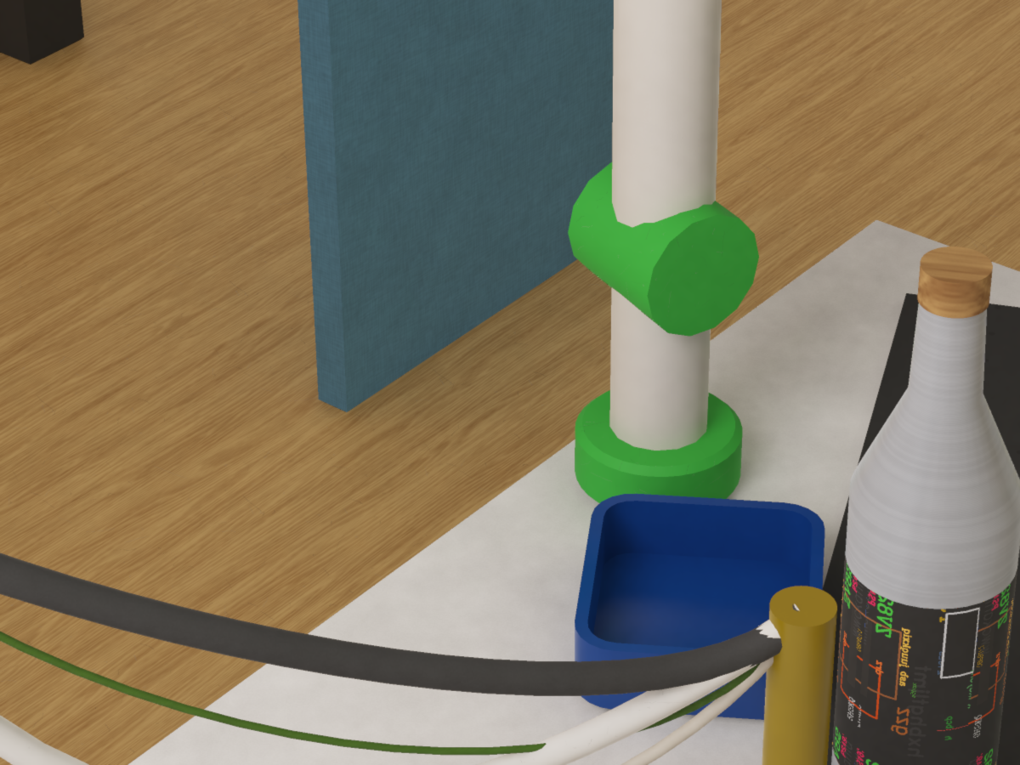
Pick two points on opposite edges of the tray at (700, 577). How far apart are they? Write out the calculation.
Physical span ≈ 12.1 cm
Endpoints: (581, 577), (822, 577)
Apparent span = 822 − 581 = 241 px
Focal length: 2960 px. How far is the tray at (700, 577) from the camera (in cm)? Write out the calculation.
Depth = focal length × physical span / apparent span = 2960 × 12.1 / 241 = 148.6 cm
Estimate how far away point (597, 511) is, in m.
1.541
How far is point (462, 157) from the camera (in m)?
3.361
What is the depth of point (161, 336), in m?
3.497
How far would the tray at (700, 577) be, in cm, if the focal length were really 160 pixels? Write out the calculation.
Depth = focal length × physical span / apparent span = 160 × 12.1 / 241 = 8.0 cm
